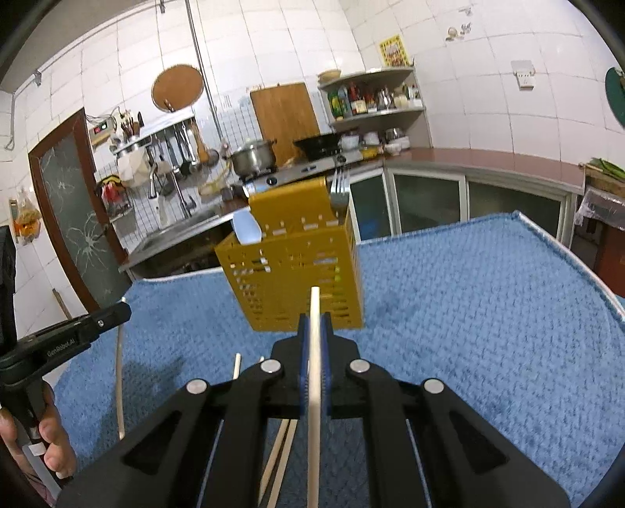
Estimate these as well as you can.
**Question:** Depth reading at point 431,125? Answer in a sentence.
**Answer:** Point 431,125 is at a depth of 1.409 metres.

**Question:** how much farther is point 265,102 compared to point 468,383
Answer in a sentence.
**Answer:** The additional distance from the camera to point 265,102, beyond point 468,383, is 1.239 metres.

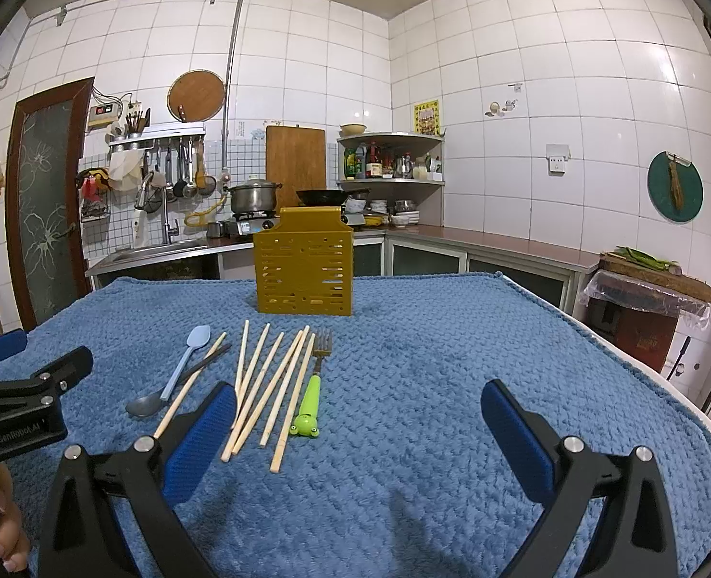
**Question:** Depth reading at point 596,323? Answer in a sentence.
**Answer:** Point 596,323 is at a depth of 1.055 metres.

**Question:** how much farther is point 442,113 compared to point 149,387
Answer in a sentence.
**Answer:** The additional distance from the camera to point 442,113, beyond point 149,387, is 1.526 metres.

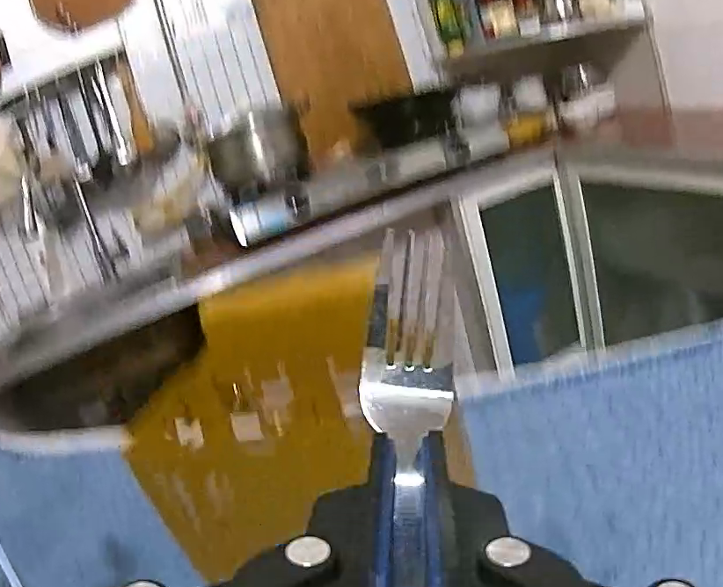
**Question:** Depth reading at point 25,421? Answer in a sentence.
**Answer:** Point 25,421 is at a depth of 1.034 metres.

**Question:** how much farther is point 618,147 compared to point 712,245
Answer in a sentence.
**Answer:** The additional distance from the camera to point 618,147, beyond point 712,245, is 0.166 metres.

